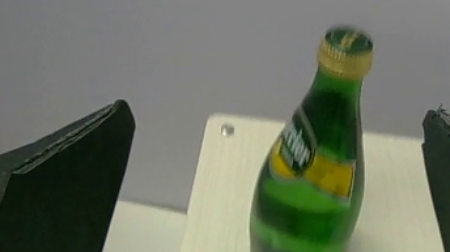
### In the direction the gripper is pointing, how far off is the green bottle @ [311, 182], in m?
0.046 metres.

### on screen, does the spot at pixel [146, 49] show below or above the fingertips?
Above.

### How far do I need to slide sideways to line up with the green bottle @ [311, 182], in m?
Right 0.014 metres.

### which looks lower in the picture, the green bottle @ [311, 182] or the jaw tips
The green bottle @ [311, 182].

